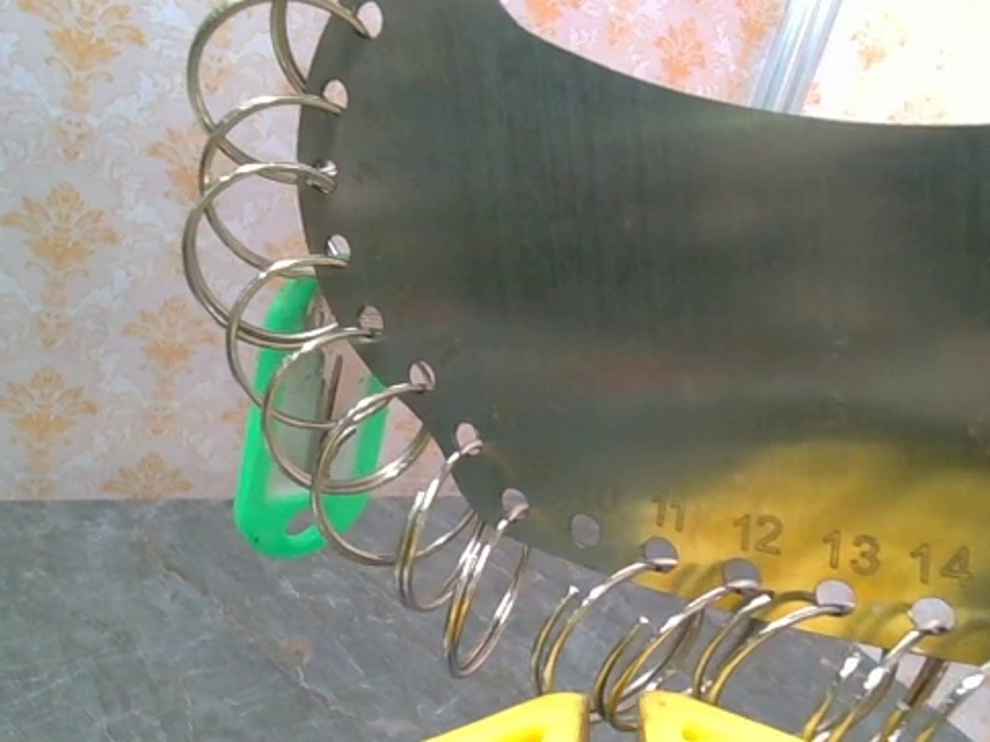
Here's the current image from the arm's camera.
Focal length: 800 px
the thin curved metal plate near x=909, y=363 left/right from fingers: Right: 38 mm.
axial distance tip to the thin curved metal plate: 30 mm.
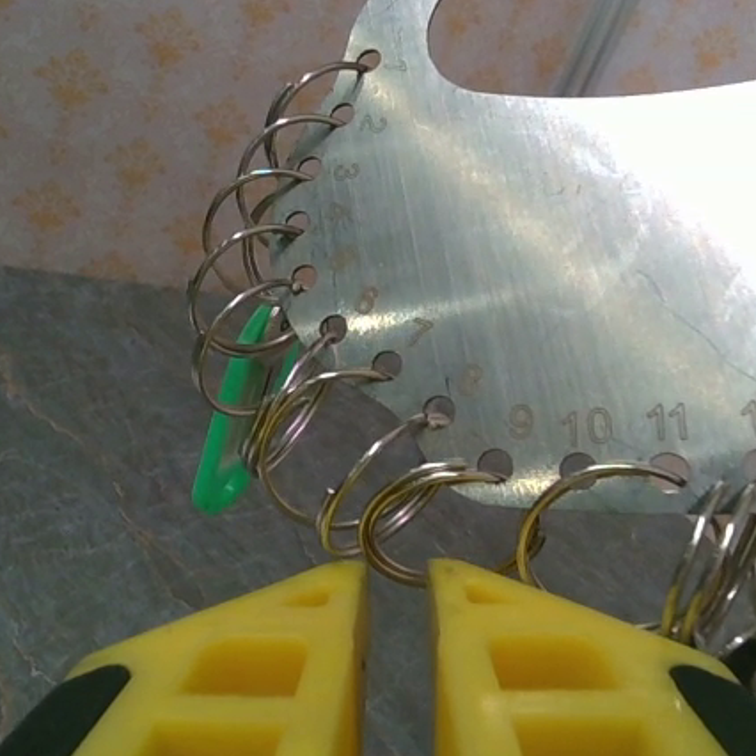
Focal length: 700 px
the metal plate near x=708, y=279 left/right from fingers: Right: 35 mm.
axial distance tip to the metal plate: 5 mm.
